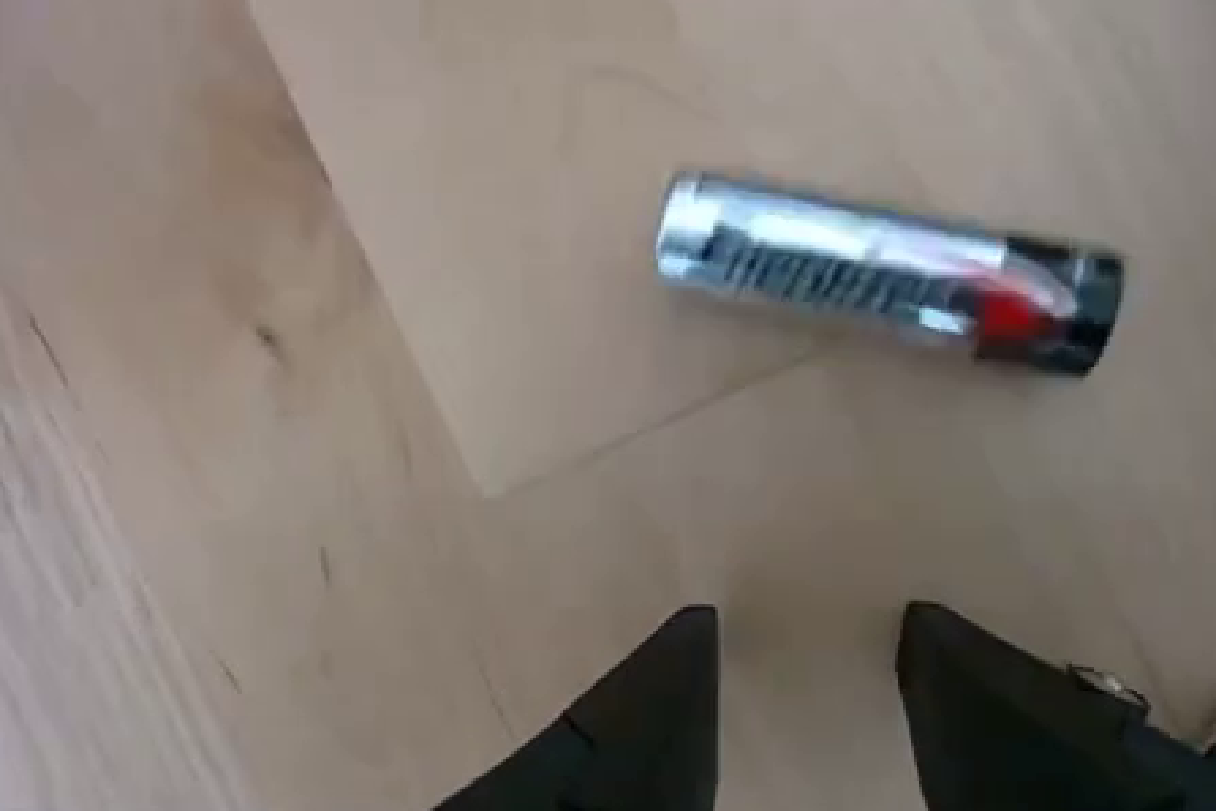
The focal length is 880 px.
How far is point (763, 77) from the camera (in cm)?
9.8
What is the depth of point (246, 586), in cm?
11.2
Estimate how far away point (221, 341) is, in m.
0.108
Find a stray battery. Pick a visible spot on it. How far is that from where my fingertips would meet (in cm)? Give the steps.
Where the fingertips would meet: pixel (816, 640), depth ≈ 10.9 cm
Stray battery: pixel (999, 295), depth ≈ 9.2 cm
Forward = object depth − fingertip depth = 9.2 − 10.9 = -1.7 cm
Right of the fingertips ≈ 1.8 cm
Down from the fingertips ≈ -3.9 cm
Distance = √(forward² + right² + down²) = √((-1.7)² + 1.8² + (-3.9)²) = 4.6 cm
